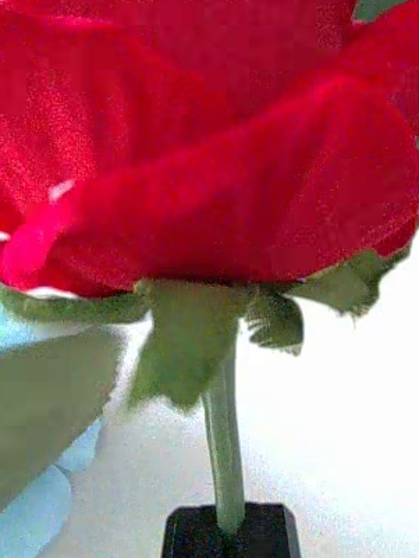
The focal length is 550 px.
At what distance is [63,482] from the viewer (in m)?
0.200

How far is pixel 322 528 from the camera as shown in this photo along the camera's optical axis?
0.173 m

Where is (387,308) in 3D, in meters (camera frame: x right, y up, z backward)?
(0.061, -0.010, -0.188)

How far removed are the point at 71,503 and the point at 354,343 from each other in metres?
0.113

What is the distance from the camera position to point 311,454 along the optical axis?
0.592 feet

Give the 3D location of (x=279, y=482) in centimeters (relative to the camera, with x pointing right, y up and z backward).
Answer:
(2.3, -6.6, -18.1)

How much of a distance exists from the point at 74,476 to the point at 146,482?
0.028 m

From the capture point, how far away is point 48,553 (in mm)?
194

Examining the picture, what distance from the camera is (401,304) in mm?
187

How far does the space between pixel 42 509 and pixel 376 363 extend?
0.128 meters

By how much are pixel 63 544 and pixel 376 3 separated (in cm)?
22.4

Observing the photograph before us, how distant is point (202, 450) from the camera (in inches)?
7.46

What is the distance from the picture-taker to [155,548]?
0.607 feet

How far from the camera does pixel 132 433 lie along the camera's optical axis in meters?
0.198

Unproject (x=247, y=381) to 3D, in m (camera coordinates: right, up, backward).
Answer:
(0.013, -0.036, -0.193)

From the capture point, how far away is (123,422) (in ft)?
0.656
